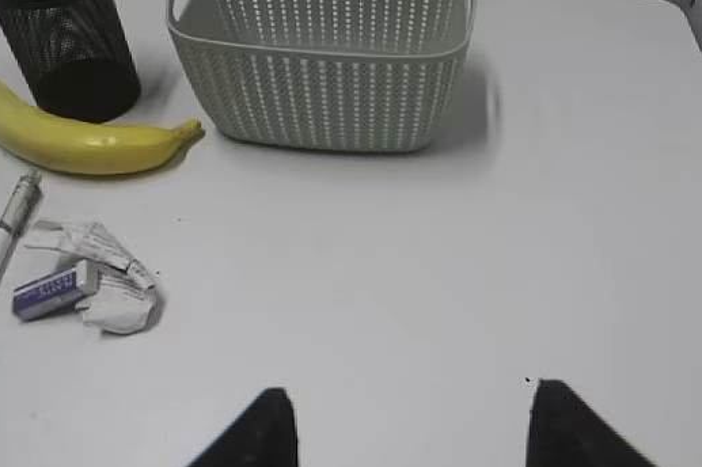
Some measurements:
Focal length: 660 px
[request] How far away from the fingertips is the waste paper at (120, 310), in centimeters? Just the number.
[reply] 32.8
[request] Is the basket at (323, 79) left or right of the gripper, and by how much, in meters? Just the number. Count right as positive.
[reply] -0.053
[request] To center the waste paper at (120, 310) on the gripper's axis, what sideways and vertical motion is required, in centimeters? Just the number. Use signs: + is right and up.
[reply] -17.0, -9.7
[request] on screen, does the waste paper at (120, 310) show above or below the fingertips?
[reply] above
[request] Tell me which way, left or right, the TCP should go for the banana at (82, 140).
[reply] left
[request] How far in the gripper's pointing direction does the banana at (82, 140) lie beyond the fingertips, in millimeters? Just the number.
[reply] 358
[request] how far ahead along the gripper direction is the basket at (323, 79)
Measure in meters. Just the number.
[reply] 0.353
